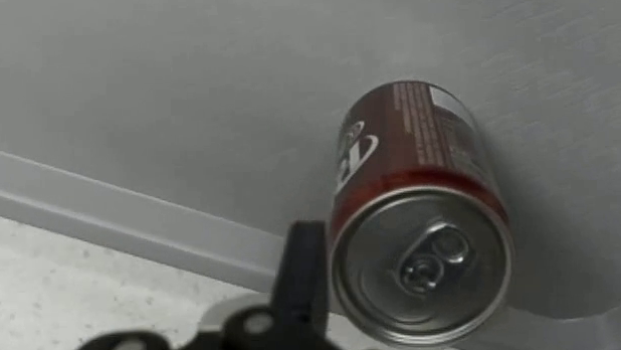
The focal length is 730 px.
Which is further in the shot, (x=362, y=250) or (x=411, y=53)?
(x=411, y=53)

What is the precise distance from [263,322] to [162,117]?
0.208 meters

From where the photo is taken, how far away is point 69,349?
363mm

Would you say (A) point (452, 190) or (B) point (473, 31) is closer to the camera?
(A) point (452, 190)

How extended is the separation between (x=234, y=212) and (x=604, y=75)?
0.547 feet

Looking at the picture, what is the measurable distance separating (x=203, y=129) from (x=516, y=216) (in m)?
0.140

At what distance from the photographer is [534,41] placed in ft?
0.937

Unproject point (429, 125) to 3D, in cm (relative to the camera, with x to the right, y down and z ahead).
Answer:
(4.0, -1.7, 24.1)

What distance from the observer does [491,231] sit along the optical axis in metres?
0.205

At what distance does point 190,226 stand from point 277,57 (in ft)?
0.273

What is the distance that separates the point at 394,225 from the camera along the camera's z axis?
0.205 metres

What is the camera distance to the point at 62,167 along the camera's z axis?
0.323 meters

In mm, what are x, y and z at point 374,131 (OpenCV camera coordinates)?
(22, -15, 247)

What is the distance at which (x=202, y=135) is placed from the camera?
312 millimetres

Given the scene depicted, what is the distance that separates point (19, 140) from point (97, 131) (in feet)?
0.108

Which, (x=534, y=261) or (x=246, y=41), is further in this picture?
(x=534, y=261)

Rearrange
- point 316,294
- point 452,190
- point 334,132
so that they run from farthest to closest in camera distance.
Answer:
point 334,132 → point 452,190 → point 316,294

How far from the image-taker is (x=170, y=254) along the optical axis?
31.9cm

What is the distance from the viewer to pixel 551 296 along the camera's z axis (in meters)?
0.331

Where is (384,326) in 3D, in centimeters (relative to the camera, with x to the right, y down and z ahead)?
(2.2, 4.5, 21.8)

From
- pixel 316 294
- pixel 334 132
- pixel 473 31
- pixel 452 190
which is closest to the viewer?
pixel 316 294

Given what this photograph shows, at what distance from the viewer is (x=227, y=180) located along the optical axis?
319mm

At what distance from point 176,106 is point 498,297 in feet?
0.522
